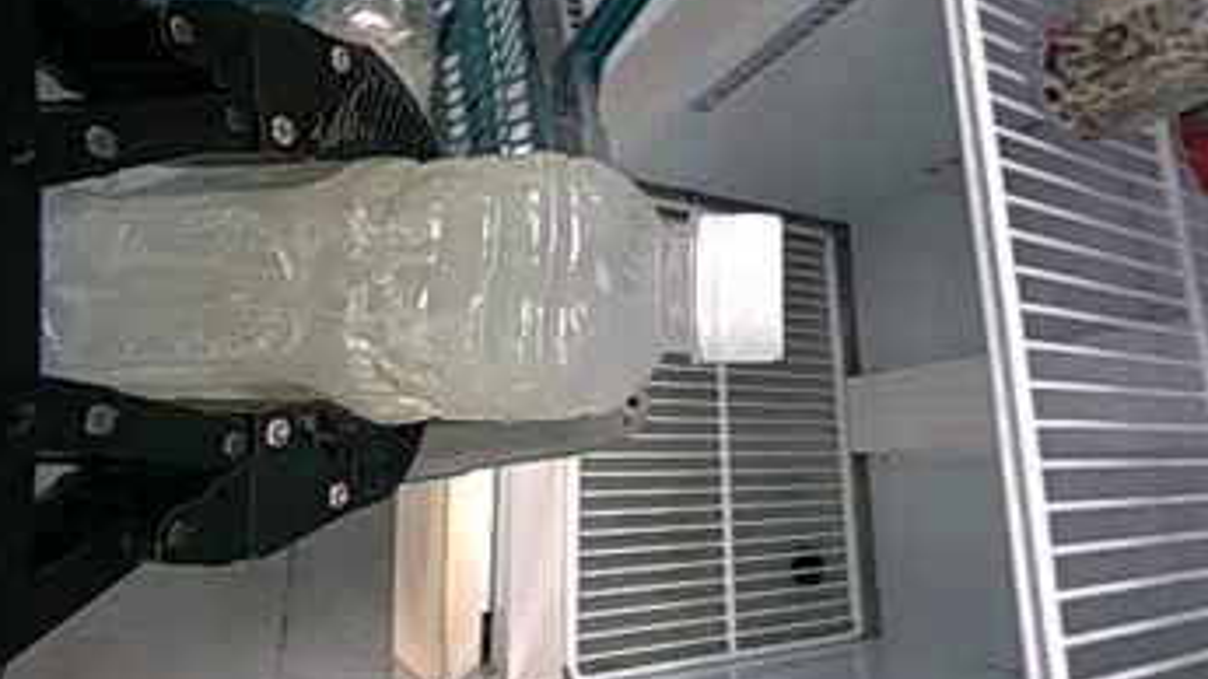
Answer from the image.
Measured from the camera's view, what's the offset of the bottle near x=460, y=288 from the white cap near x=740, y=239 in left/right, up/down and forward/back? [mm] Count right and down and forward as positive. -53, +10, -8
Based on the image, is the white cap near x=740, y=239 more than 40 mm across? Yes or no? No
